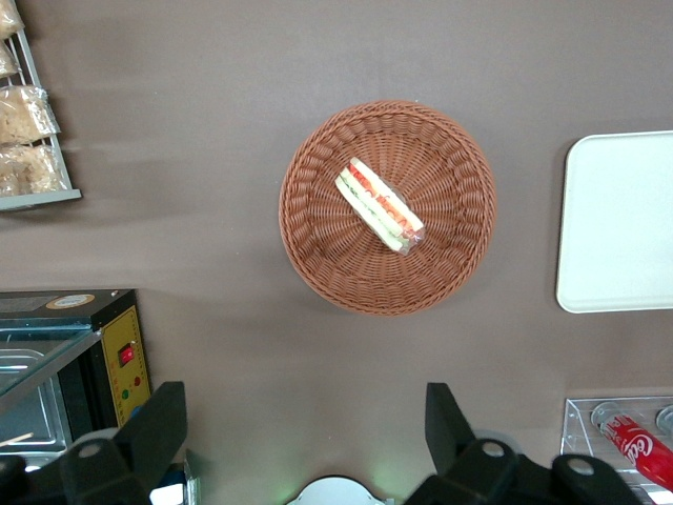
### i need the depth for pixel (x=54, y=297)
Measure in inches. Digits only.
24.3

### How far would I have to move to get from pixel (x=153, y=365) to pixel (x=18, y=380) in a straight line? Measure in inches. Digits only.
10.4

### Measure the straight-line distance from pixel (x=54, y=297) to pixel (x=319, y=284). Measure in inches. Digits only.
16.0

